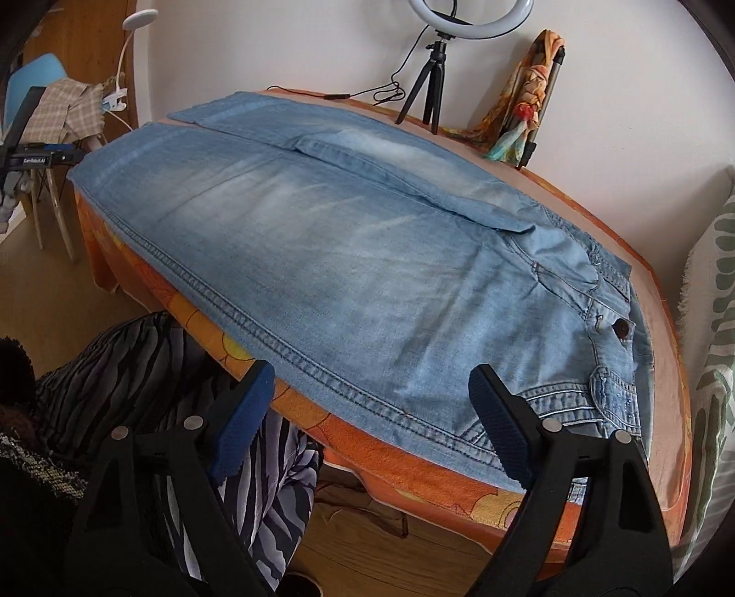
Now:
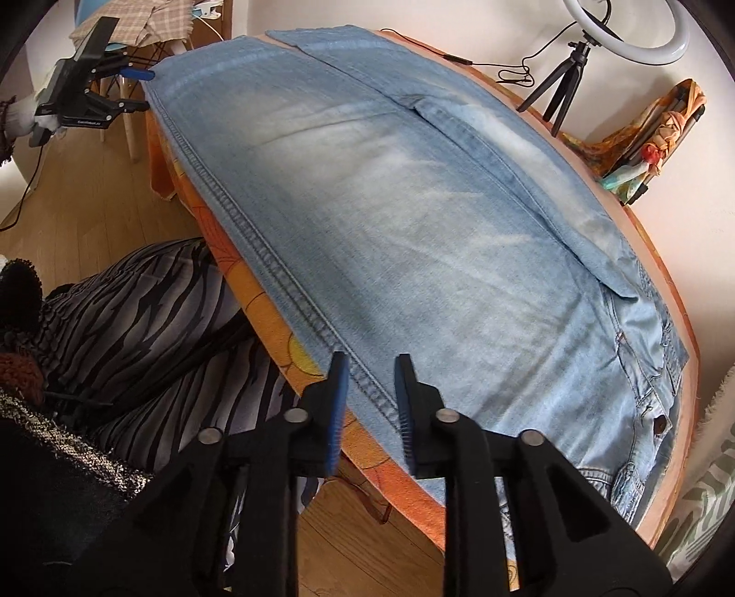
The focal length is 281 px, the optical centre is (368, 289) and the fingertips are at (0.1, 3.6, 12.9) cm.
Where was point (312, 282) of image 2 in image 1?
[231, 292]
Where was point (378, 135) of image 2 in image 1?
[269, 177]
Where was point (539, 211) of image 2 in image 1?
[417, 193]
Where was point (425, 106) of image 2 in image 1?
[303, 143]
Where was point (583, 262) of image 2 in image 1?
[471, 218]
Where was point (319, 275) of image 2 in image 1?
[236, 285]
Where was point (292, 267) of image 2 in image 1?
[214, 285]
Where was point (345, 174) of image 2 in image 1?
[245, 212]
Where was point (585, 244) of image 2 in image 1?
[466, 202]
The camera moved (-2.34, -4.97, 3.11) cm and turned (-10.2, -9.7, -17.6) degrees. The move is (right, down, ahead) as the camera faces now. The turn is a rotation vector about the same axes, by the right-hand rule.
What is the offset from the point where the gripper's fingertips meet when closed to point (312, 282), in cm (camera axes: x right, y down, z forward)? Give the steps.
In image 1: (231, 292)
Lens distortion: small
With the camera's turn undone = (231, 292) rotated by (10.2, 9.7, 17.6) degrees = (295, 210)
Parallax in y = 210 − 282 = -72 px
Pixels from centre = 210 − 289 = -79 px
Depth = (focal length × move down − pixels from centre × move ahead) / parallax = (281 × (-4.97) − (-79) × 3.11) / (-72) = (-1396.57 − (-245.69)) / (-72) = -1150.88 / (-72) = 16.0 cm
Right of the camera = (x − centre x) × depth / focal length = (312 − 368) × 16.0 / 281 = -3.2 cm
Down from the camera = (y − centre y) × depth / focal length = (282 − 289) × 16.0 / 281 = -0.4 cm
From the fingertips = (right, down, depth) − fingertips = (-3.2, -0.4, 16.0) − (0.1, 3.6, 12.9) = (-3.3, -4.0, 3.1) cm
Between the fingers? no
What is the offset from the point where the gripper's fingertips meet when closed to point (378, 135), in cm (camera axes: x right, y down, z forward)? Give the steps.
In image 1: (269, 177)
Lens distortion: significant, but it mostly cancels in the depth
With the camera's turn undone = (269, 177) rotated by (10.2, 9.7, 17.6) degrees = (360, 100)
Parallax in y = 100 − 135 = -35 px
Pixels from centre = 100 − 289 = -189 px
Depth = (focal length × move down − pixels from centre × move ahead) / parallax = (281 × (-4.97) − (-189) × 3.11) / (-35) = (-1396.57 − (-587.79)) / (-35) = -808.78 / (-35) = 23.1 cm
Right of the camera ≈ 0.9 cm
Down from the camera ≈ -14.2 cm
From the fingertips = (right, down, depth) − fingertips = (0.9, -14.2, 23.1) − (0.1, 3.6, 12.9) = (0.8, -17.8, 10.2) cm
Between the fingers? no
